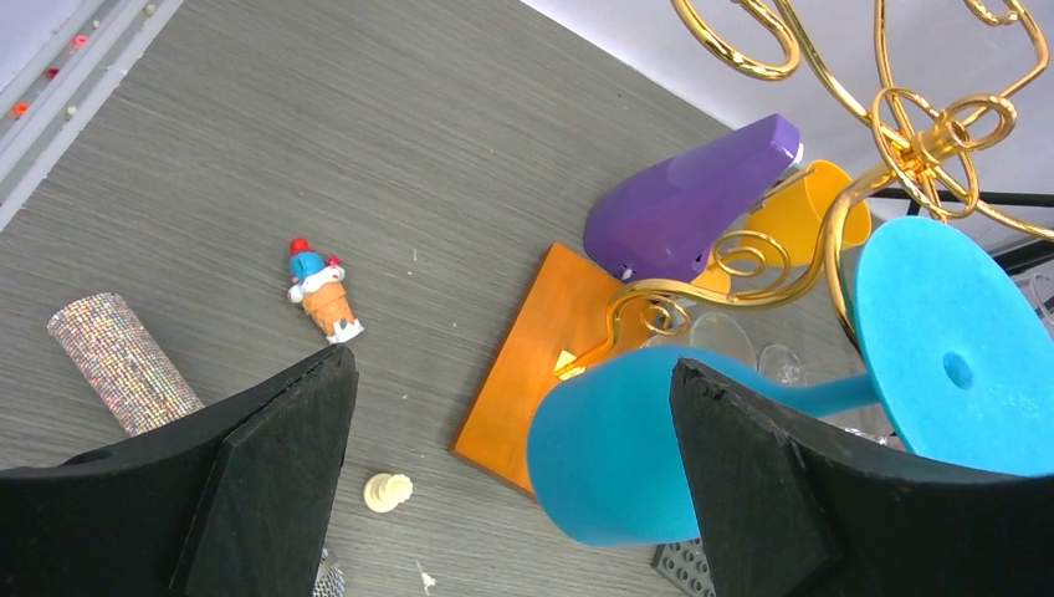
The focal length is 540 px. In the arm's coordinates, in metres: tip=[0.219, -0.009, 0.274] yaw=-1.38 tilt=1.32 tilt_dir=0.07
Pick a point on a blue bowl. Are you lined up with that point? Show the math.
Blue bowl: at (615, 454)
Where the gripper would land, going straight down: (351, 469)
Offset right in the picture ≈ 0.058 m
Offset up in the picture ≈ -0.016 m (measured parallel to the ground, though from here the point appears above the landing spot)
Picture right, in the arm's axes = (cos(yaw), sin(yaw)) = (cos(-1.38), sin(-1.38)) = (0.190, -0.982)
Picture up, in the arm's axes = (-sin(yaw), cos(yaw)) = (0.982, 0.190)
Move = offset right × picture right + offset up × picture up = 0.058 × (0.190, -0.982) + (-0.016) × (0.982, 0.190) = (-0.005, -0.060) m
New position = tip + move = (0.219, -0.009) + (-0.005, -0.060) = (0.214, -0.069) m
Length of the move = √((-0.005)² + (-0.060)²) = 0.060 m
Lined up (within 0.02 m)? 0.060 ≥ 0.02, so no
